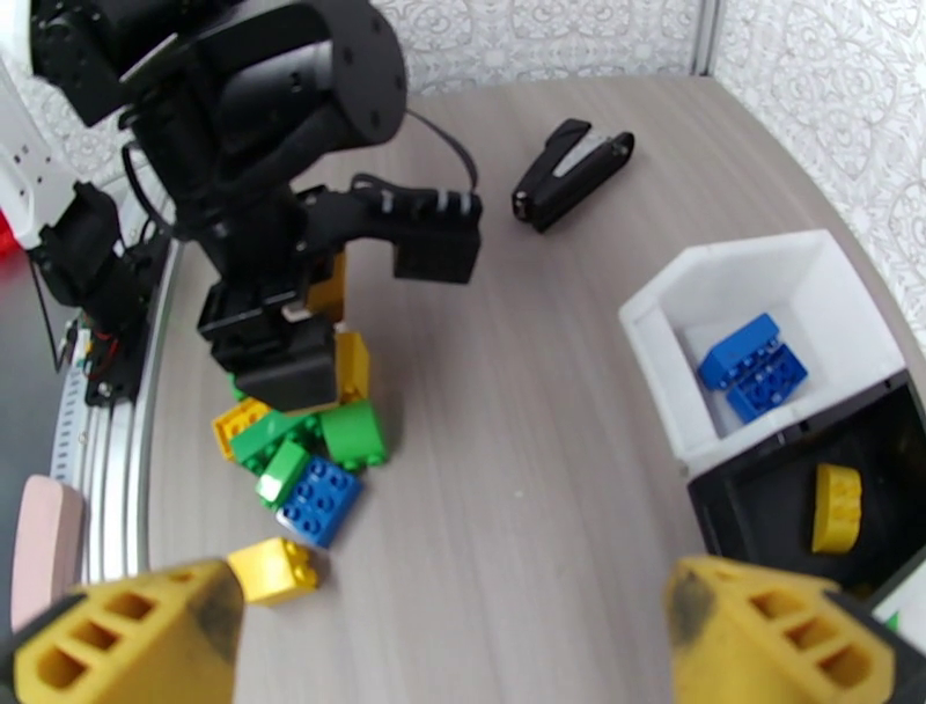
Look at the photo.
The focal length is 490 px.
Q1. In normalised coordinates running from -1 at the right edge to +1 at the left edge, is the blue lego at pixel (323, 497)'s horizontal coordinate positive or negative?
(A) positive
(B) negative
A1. A

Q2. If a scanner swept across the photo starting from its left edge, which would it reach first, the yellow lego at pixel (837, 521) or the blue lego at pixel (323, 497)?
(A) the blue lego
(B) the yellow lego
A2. A

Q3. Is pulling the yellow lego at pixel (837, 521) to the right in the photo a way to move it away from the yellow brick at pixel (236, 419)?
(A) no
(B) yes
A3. B

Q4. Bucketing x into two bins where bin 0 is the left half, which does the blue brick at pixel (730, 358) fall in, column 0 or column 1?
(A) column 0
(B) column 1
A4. B

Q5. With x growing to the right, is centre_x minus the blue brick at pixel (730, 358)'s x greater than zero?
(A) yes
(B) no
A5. B

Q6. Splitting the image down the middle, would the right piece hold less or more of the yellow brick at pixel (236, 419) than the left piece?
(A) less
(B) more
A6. A

